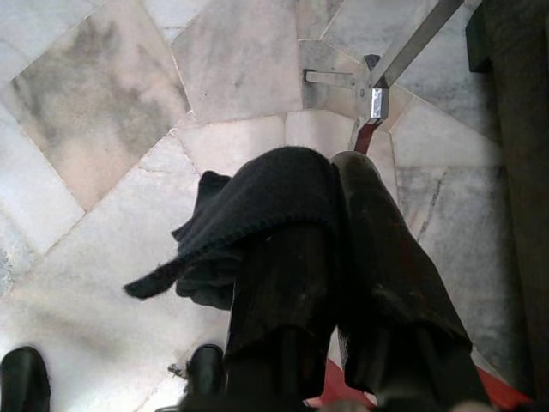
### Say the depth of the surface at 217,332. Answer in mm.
655 mm

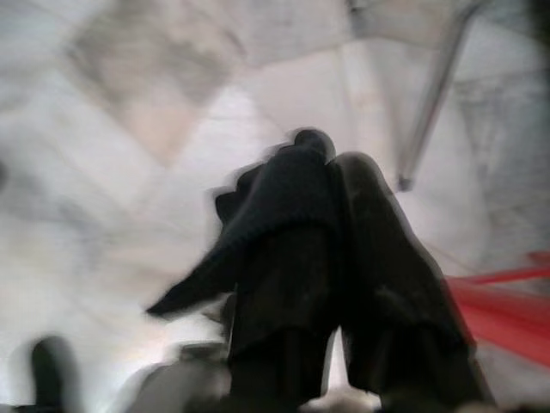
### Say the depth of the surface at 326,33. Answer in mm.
750 mm

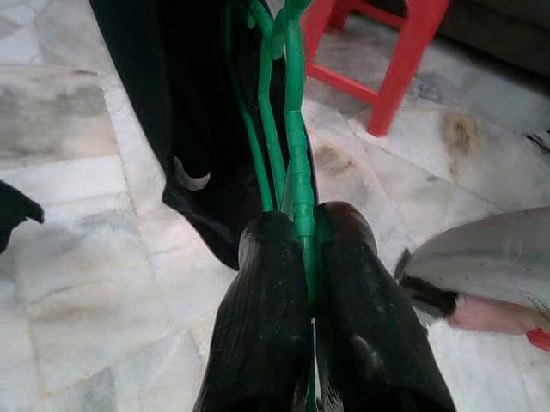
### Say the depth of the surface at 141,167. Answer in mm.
921 mm

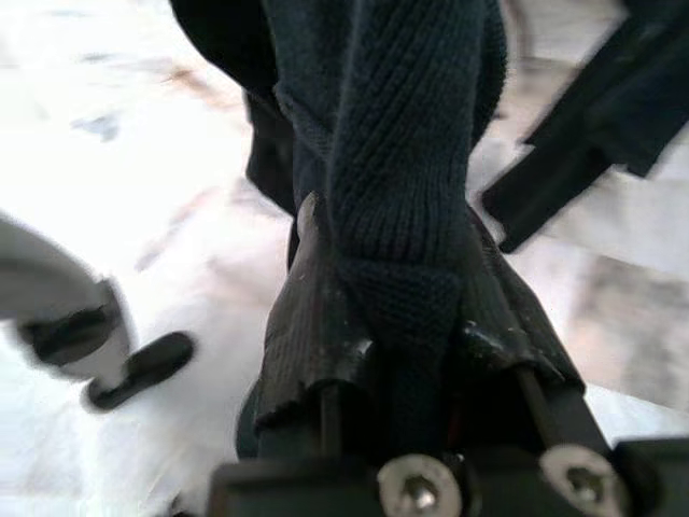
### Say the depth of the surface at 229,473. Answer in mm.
65 mm

